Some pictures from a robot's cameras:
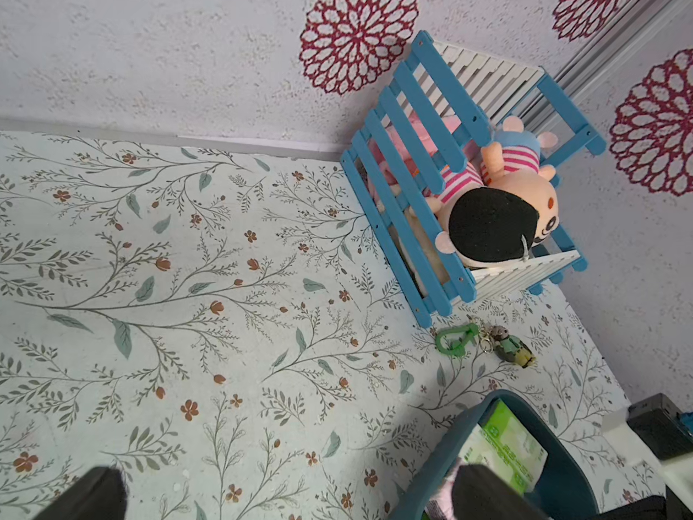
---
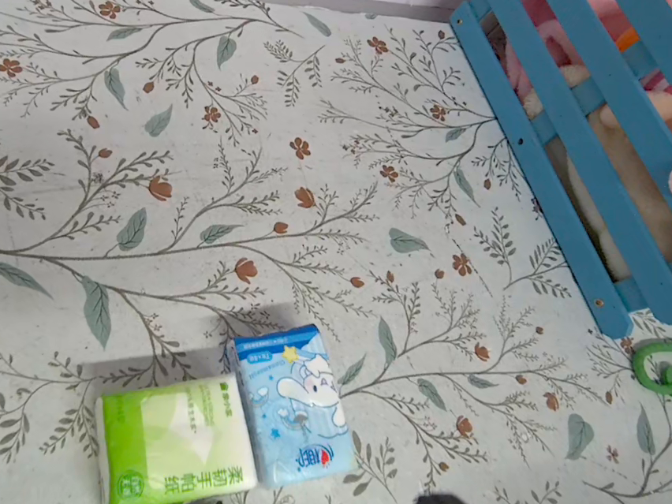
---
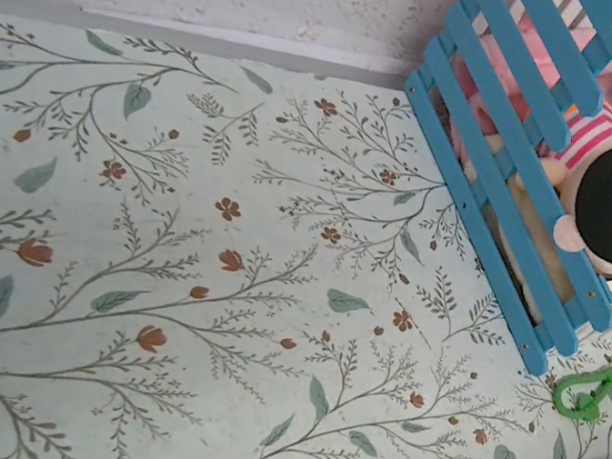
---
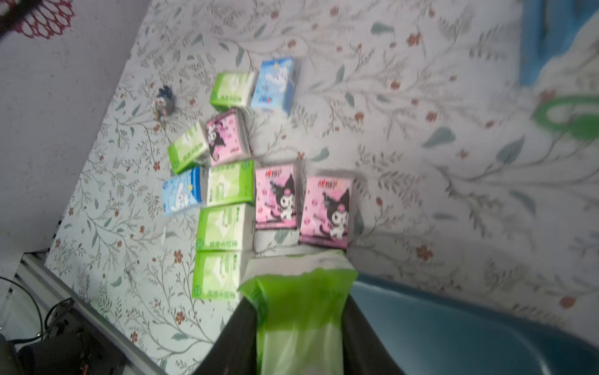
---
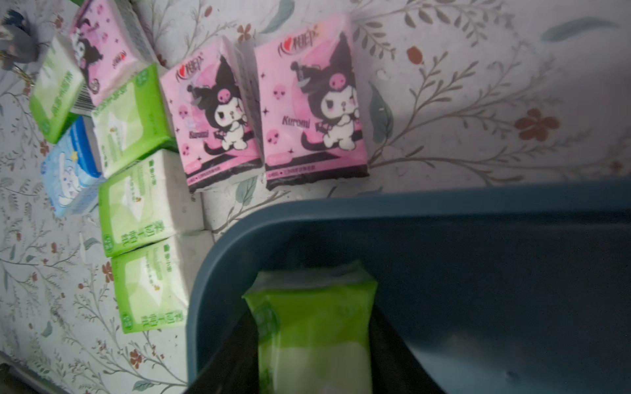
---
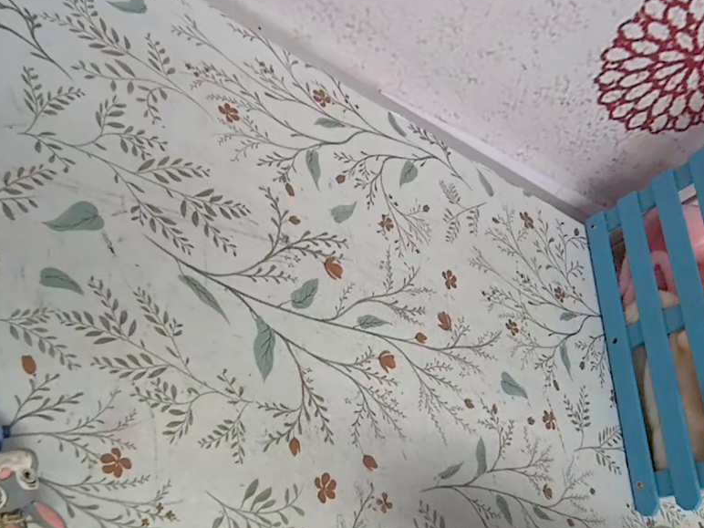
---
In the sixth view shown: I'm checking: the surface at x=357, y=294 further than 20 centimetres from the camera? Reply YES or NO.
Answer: YES
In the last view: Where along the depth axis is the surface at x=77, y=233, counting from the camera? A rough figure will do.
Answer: Somewhere near 36 centimetres.
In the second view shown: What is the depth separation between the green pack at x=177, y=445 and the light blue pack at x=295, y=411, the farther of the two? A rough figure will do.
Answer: The gap is 4 centimetres.
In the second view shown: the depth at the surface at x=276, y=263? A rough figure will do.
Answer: Somewhere near 36 centimetres.
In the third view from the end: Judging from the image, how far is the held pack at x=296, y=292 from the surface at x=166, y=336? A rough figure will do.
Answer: 33 centimetres or so.
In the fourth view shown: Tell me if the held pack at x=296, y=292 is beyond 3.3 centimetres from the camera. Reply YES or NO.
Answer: YES
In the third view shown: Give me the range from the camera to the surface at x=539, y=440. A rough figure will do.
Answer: I'd say 44 centimetres.
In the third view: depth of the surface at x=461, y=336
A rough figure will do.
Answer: 47 centimetres, roughly.
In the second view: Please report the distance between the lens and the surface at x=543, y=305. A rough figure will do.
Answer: It's 46 centimetres away.
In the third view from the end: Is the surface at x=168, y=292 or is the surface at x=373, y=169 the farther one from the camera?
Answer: The surface at x=168, y=292 is the farther one.
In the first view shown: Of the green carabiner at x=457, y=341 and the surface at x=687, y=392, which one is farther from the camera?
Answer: I think the surface at x=687, y=392.
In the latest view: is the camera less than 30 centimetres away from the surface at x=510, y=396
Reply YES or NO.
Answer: NO
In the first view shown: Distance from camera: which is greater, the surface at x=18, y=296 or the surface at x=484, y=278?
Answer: Probably the surface at x=484, y=278.
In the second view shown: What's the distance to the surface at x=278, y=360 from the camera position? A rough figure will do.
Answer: Close to 31 centimetres.
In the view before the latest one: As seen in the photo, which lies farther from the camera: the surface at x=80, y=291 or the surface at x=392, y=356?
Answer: The surface at x=80, y=291 is farther.
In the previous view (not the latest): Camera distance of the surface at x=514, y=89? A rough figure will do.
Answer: 10 centimetres from the camera.
